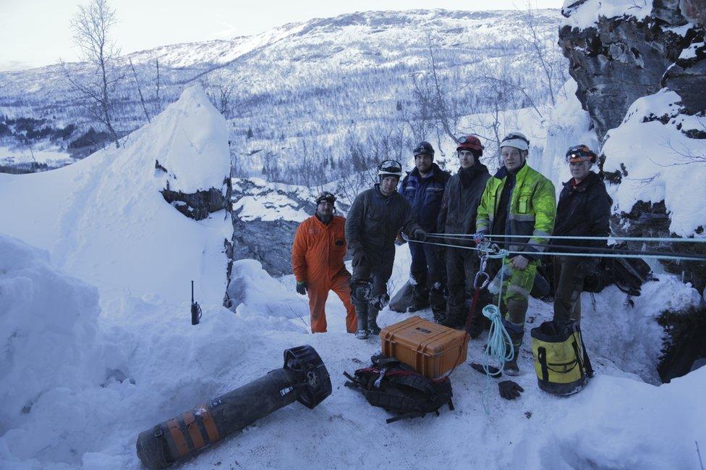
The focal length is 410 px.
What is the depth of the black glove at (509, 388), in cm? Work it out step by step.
Endpoints: (498, 390), (523, 390)
True size ≈ 20.3 cm
Apparent size = 523 − 498 = 25 px
Depth = focal length × true size / apparent size = 410 × 20.3 / 25 = 332.9 cm
